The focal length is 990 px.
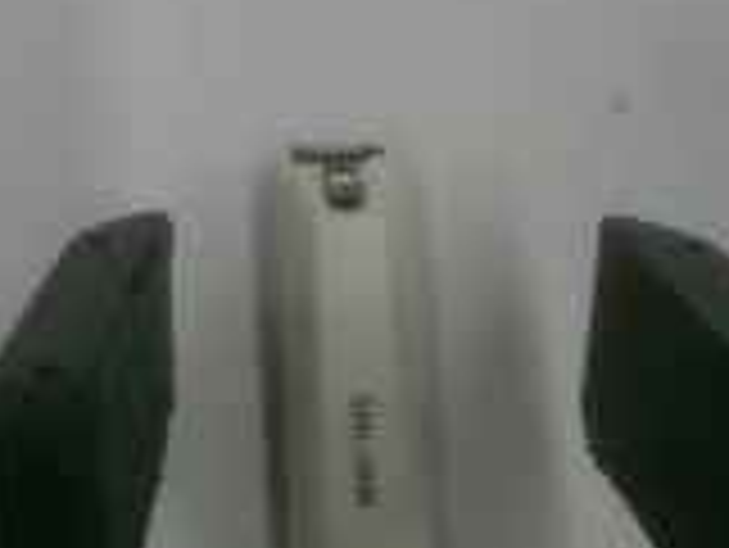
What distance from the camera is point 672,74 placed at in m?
0.132

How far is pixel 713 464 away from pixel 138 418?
0.045 meters

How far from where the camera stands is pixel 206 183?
0.120m

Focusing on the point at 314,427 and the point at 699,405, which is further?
the point at 314,427

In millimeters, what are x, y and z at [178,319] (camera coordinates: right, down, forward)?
(-22, 5, 117)

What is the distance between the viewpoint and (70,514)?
67 mm

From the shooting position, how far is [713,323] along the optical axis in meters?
0.078

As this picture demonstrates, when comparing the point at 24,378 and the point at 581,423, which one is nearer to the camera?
the point at 24,378

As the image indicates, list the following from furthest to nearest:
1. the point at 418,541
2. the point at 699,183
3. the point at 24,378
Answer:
the point at 699,183, the point at 418,541, the point at 24,378

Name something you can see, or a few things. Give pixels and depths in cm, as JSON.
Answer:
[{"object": "nail clipper", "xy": [359, 450], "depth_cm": 10.8}]

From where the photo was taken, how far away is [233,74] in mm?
122

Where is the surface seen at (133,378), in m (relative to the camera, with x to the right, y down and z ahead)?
(-0.018, 0.008, 0.078)

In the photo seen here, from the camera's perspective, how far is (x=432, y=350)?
122 millimetres

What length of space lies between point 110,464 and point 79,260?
0.021m

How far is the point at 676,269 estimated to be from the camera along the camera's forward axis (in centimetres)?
8.6

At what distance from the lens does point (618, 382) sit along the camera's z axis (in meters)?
0.092

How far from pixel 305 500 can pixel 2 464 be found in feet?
0.154

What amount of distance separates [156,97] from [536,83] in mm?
49
